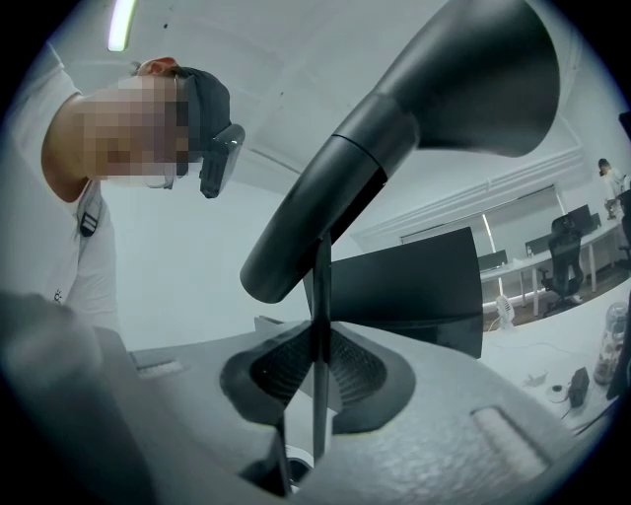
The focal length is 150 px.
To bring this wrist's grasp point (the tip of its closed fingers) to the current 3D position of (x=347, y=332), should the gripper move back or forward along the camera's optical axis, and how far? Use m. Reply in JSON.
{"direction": "back", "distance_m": 0.020}

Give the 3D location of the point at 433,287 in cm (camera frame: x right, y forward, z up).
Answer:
(31.4, 33.7, -10.3)

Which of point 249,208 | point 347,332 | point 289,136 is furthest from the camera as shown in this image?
point 289,136

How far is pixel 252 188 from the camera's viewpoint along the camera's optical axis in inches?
76.13

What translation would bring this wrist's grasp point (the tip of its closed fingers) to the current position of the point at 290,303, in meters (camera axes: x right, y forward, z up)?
(-0.324, 1.643, -0.607)

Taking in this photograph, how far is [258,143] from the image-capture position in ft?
7.128

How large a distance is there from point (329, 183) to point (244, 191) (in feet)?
6.918

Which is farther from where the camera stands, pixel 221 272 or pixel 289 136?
pixel 289 136

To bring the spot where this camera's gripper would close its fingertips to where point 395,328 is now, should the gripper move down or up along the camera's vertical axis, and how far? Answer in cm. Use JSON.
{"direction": "down", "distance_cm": 18.0}

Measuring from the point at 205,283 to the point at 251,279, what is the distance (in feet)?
4.786

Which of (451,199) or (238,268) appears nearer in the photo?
(238,268)

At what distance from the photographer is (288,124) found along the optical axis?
1931 mm

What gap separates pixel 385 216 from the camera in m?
2.959

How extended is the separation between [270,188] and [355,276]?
2161 millimetres

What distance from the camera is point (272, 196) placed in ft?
7.029

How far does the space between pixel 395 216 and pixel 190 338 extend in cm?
352.8

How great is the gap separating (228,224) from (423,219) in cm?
344.8

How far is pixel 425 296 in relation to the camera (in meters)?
0.350

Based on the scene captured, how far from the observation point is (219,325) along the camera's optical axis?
3.721ft

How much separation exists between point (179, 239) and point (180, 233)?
0.205ft

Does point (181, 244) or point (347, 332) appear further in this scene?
point (181, 244)

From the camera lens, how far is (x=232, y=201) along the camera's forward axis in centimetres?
164.9

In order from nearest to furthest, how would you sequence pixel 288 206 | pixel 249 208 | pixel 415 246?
pixel 288 206, pixel 415 246, pixel 249 208

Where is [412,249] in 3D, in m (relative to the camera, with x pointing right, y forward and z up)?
(0.263, 0.371, 0.001)

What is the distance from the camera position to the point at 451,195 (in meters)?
1.976

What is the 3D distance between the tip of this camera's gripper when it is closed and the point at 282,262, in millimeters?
51

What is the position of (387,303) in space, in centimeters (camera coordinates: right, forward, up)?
(21.9, 42.2, -16.7)
